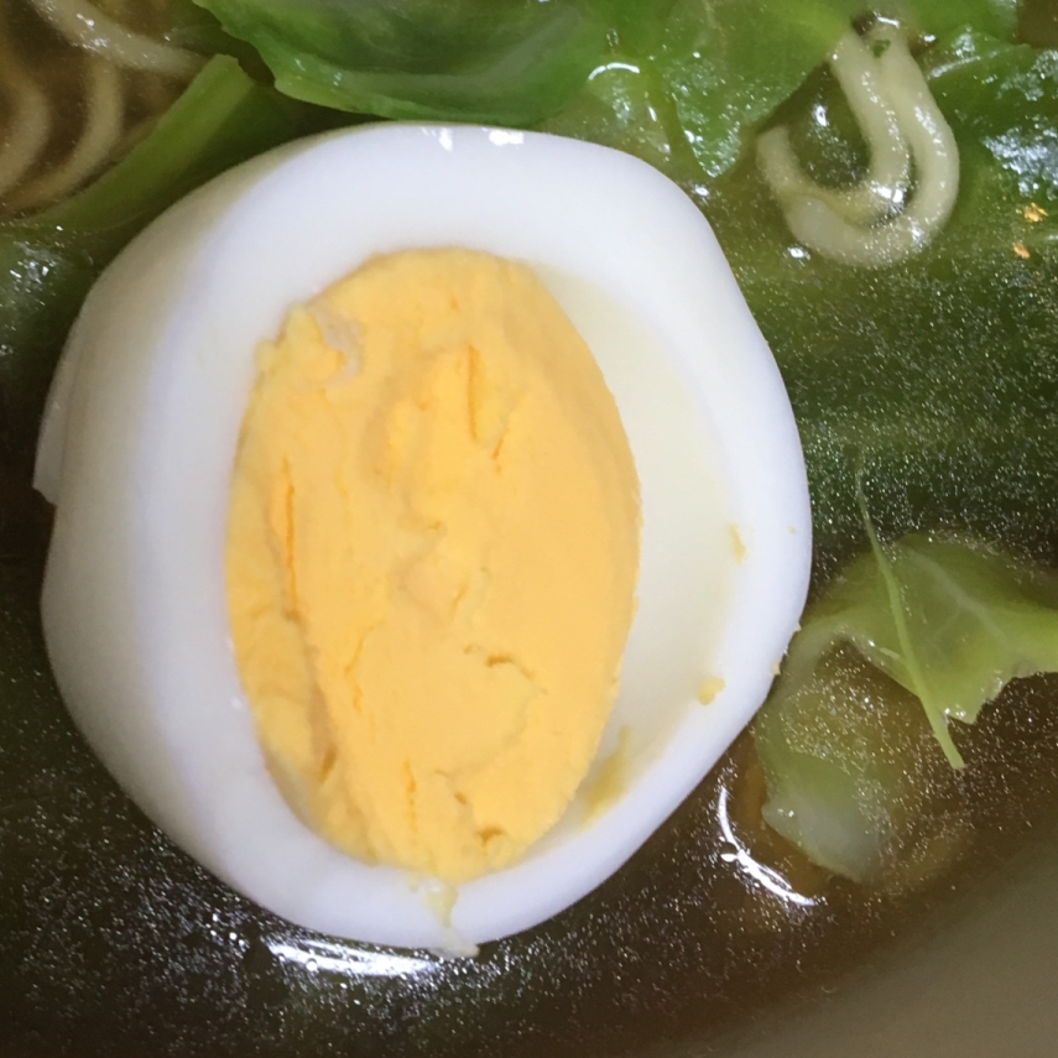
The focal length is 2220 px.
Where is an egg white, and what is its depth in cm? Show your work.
Pixel: (183, 452)
Opposite edges: (64, 697), (748, 311)
Span in pixels = √((748 - 64)² + (697 - 311)²) = 785 px
Real span ≈ 4.8 cm
Distance = focal length × real span / span in pixels = 2220 × 4.8 / 785 = 13.6 cm
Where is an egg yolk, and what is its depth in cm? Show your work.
Pixel: (428, 561)
Opposite edges: (428, 873), (433, 254)
Span in pixels = √((433 - 428)² + (873 - 254)²) = 619 px
Real span ≈ 3.6 cm
Distance = focal length × real span / span in pixels = 2220 × 3.6 / 619 = 12.9 cm
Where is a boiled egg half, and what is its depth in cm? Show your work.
Pixel: (416, 526)
Opposite edges: (349, 934), (490, 133)
Span in pixels = √((490 - 349)² + (934 - 133)²) = 813 px
Real span ≈ 4.8 cm
Distance = focal length × real span / span in pixels = 2220 × 4.8 / 813 = 13.1 cm
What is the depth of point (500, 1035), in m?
0.146
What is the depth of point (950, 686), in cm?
14.9
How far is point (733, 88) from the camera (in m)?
0.156
